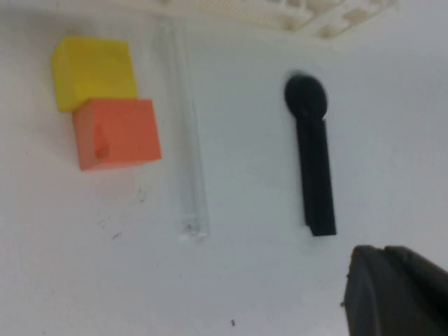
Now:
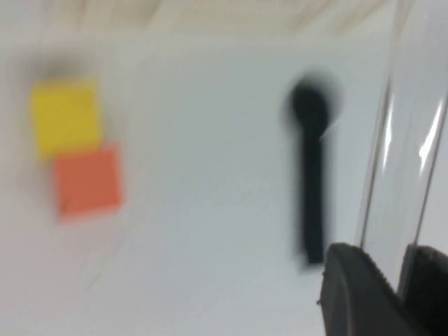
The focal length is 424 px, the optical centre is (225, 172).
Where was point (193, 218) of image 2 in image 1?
[255, 103]
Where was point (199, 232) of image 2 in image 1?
[260, 119]
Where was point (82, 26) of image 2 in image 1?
out of view
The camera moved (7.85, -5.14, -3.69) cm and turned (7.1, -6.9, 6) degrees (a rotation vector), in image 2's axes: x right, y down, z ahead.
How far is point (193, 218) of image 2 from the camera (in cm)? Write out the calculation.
Same point in image 1: (255, 103)
Lens distortion: small
Without the rotation = (255, 103) rotated by (-7.1, 6.9, -6) degrees = (302, 150)
Parallax in x = 302 - 193 = 109 px
Pixels from centre = 302 - 225 = 77 px
Depth = (focal length * move right - pixels from centre * move ahead) / parallax = (424 * 7.85 - 77 * (-3.69)) / 109 = (3328.4 - (-284.13)) / 109 = 3612.53 / 109 = 33.1 cm
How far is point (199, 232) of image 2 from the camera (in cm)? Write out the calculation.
Same point in image 1: (260, 119)
Lens distortion: small
Without the rotation = (260, 119) rotated by (-7.1, 6.9, -6) degrees = (309, 165)
Parallax in x = 309 - 199 = 110 px
Pixels from centre = 309 - 225 = 84 px
Depth = (focal length * move right - pixels from centre * move ahead) / parallax = (424 * 7.85 - 84 * (-3.69)) / 110 = (3328.4 - (-309.96)) / 110 = 3638.36 / 110 = 33.1 cm
